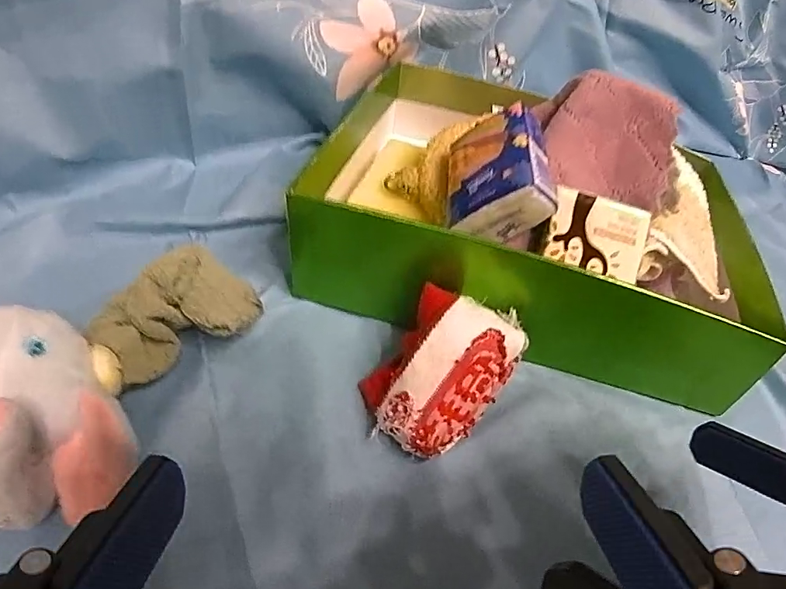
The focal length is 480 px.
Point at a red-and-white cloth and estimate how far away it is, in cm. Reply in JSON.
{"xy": [453, 365], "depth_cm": 19.5}
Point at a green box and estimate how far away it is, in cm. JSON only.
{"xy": [358, 260], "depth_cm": 22.8}
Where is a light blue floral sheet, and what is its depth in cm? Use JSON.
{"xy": [77, 60], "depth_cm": 24.6}
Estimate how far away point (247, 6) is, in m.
0.260
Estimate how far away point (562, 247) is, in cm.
21.7
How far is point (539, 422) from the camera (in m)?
0.226
